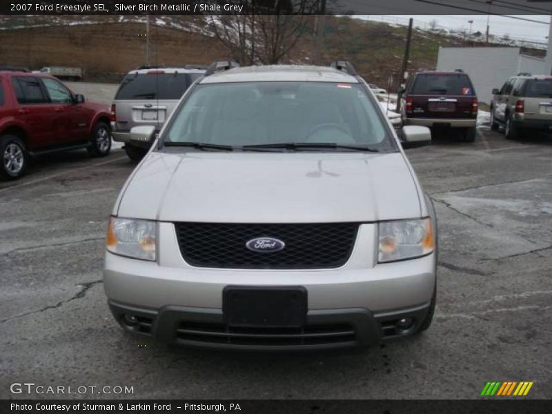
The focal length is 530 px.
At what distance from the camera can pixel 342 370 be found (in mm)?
3172

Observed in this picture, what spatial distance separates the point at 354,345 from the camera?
2.73 m

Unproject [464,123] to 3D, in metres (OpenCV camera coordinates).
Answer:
(4.86, -2.16, 13.53)

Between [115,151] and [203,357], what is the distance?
10216mm

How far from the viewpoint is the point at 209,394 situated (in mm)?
2943

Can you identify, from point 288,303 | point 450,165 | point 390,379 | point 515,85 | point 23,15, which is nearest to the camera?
point 288,303

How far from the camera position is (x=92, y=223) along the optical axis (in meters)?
6.39

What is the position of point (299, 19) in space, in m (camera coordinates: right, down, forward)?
(0.74, -5.98, 16.77)

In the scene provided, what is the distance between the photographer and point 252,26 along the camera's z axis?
52.4ft

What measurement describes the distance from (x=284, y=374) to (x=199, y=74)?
822 centimetres

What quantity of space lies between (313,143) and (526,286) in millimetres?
2294

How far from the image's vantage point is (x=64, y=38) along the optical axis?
57.4 metres

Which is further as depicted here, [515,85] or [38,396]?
[515,85]

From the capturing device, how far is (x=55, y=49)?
5656 cm

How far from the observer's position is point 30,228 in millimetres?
6223

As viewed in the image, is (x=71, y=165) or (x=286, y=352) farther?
(x=71, y=165)

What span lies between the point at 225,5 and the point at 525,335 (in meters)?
14.3

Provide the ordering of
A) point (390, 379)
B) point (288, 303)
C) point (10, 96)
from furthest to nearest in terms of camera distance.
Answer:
point (10, 96) > point (390, 379) > point (288, 303)

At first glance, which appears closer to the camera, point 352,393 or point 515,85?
point 352,393

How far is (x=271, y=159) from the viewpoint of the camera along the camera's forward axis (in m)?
3.46

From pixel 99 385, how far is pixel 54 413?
284 millimetres

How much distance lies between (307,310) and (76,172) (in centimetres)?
838

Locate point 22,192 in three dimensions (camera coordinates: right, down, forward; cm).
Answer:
(-398, -22, 826)
